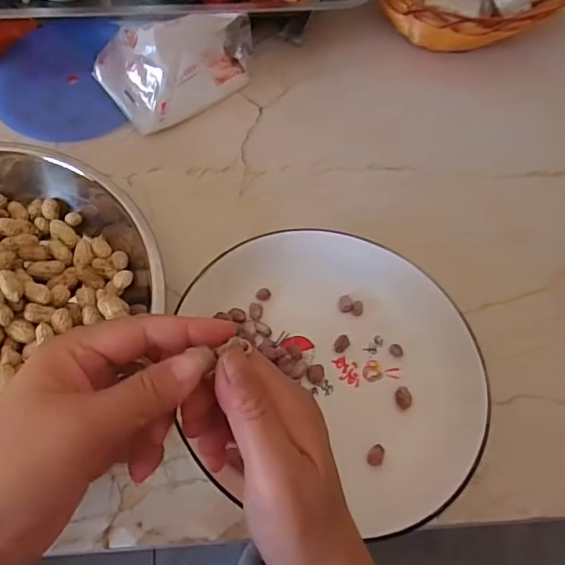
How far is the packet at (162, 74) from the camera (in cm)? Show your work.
Edge pixels: (93, 73), (247, 73)
Actual size ≈ 14.4 cm
Size in pixels = 247 - 93 = 154 px
Focal length ≈ 520 px
Distance from the camera = focal length × actual size / size in pixels = 520 × 14.4 / 154 = 48.6 cm
